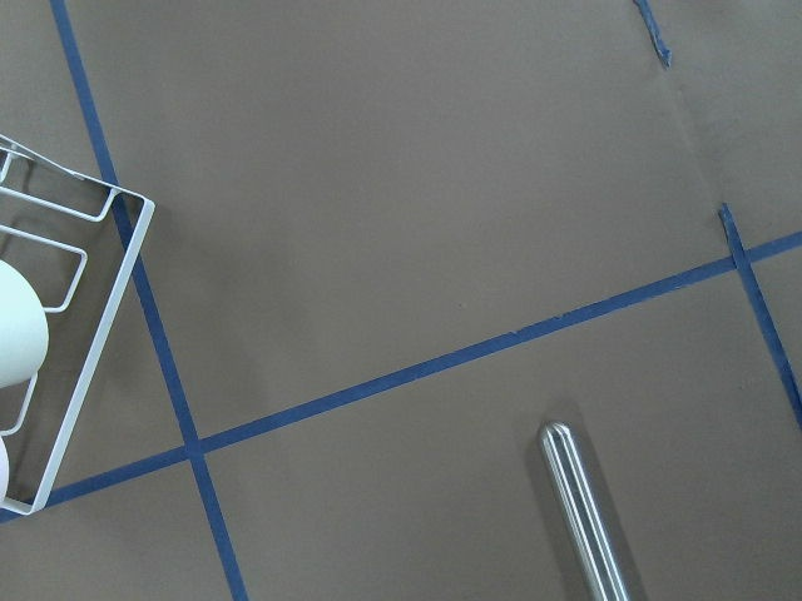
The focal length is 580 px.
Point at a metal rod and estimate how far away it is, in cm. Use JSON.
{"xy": [569, 476], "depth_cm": 38.1}
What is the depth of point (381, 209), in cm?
40.9
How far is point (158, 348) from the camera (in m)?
0.403
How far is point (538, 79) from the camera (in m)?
0.416
